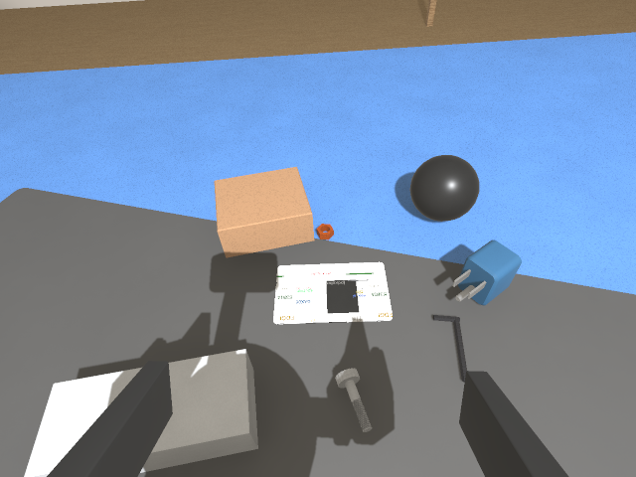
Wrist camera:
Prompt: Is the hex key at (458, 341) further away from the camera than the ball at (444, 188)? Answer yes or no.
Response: No.

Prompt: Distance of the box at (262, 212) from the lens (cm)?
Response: About 30.3 cm.

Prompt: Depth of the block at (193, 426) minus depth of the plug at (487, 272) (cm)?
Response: About -5.5 cm.

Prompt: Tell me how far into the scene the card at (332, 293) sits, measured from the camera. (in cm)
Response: About 28.5 cm.

